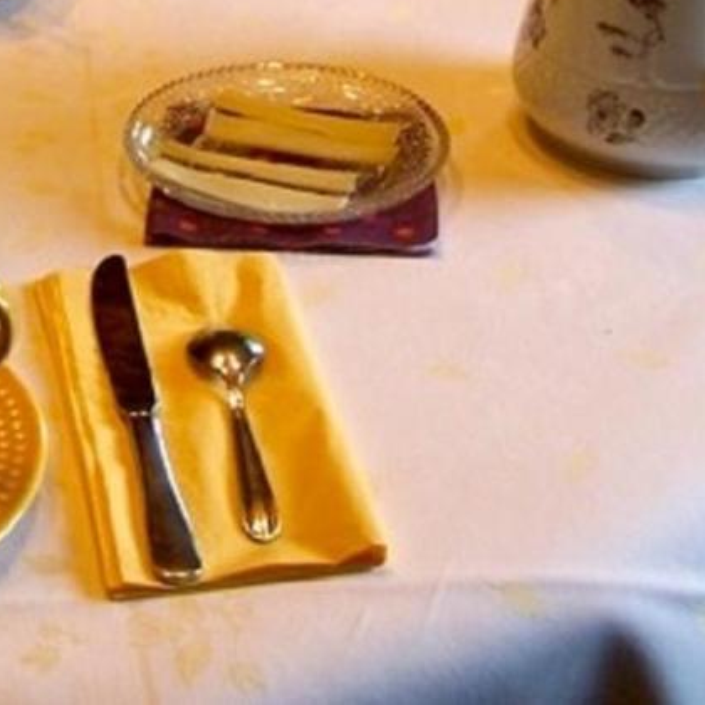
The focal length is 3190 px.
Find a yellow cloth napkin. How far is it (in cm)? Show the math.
Location: (205, 427)
Edge pixels: (89, 271), (314, 573)
Span in the image = sqrt((314 - 89)^2 + (573 - 271)^2) = 377 px
Physical span: about 13.8 cm
Distance from the camera = focal length * physical span / span in the image = 3190 * 13.8 / 377 = 116.8 cm
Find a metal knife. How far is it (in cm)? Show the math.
Location: (141, 423)
Edge pixels: (104, 259), (182, 581)
Span in the image = sqrt((182 - 104)^2 + (581 - 259)^2) = 331 px
Physical span: about 12.2 cm
Distance from the camera = focal length * physical span / span in the image = 3190 * 12.2 / 331 = 117.6 cm
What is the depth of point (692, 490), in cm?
114.1
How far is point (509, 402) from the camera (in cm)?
118.3
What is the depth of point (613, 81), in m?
1.311
